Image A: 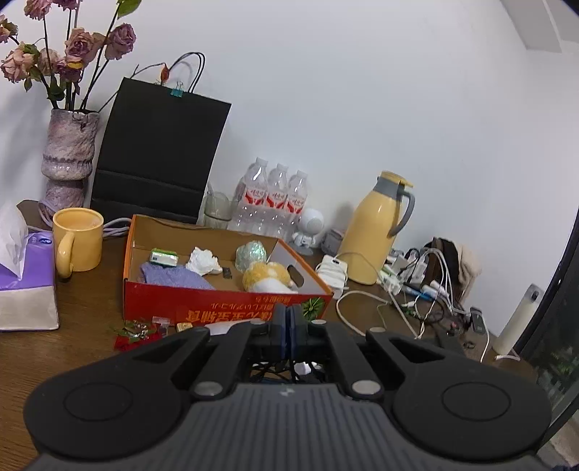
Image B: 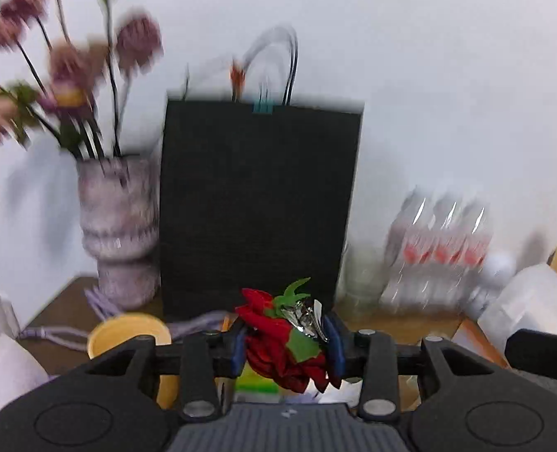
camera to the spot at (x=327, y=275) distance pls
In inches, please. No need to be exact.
16 in
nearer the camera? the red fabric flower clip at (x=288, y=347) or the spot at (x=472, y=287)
the red fabric flower clip at (x=288, y=347)
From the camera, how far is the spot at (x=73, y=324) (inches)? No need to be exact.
15 in
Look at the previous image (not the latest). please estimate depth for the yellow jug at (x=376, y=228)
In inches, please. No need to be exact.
27 in
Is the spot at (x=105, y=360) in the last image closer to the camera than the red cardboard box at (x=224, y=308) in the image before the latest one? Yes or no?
yes
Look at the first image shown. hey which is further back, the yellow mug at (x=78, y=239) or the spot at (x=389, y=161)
the spot at (x=389, y=161)
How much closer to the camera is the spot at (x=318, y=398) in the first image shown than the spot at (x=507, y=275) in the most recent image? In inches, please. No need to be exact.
16 in
